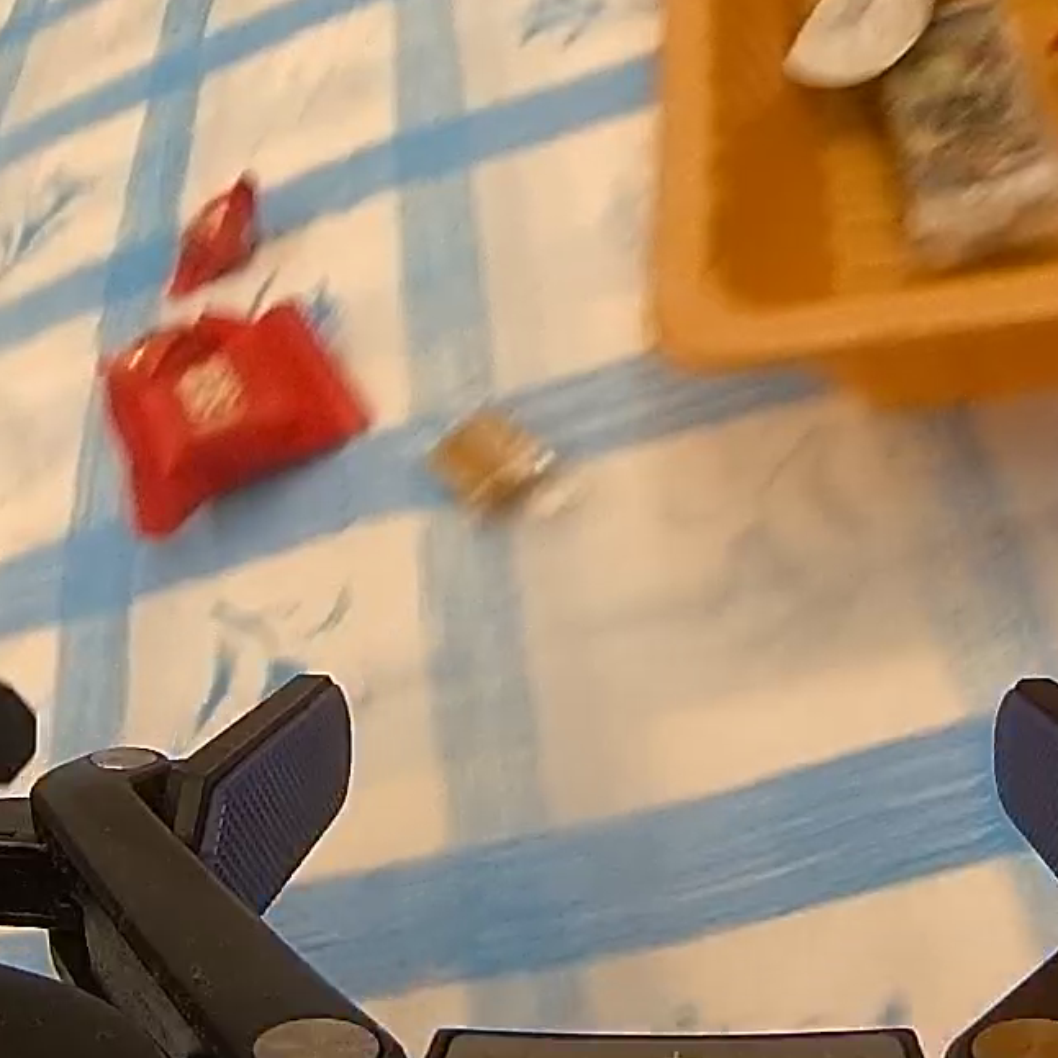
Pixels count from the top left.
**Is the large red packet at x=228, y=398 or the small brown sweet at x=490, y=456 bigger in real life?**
the large red packet

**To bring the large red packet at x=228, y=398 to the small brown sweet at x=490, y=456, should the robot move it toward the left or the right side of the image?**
right

